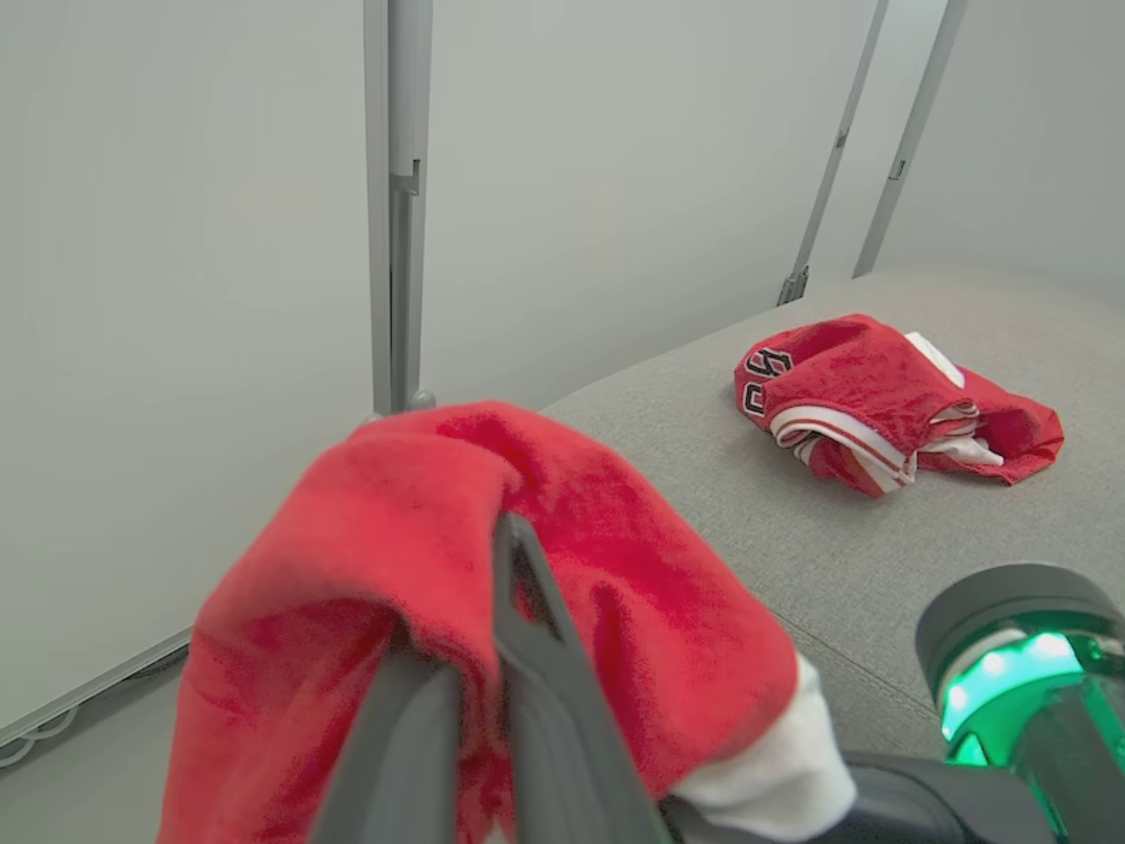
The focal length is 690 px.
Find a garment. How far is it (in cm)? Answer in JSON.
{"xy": [849, 387], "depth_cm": 44.5}
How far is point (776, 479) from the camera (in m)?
0.498
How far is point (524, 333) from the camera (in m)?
0.920
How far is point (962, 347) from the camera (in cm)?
70.9
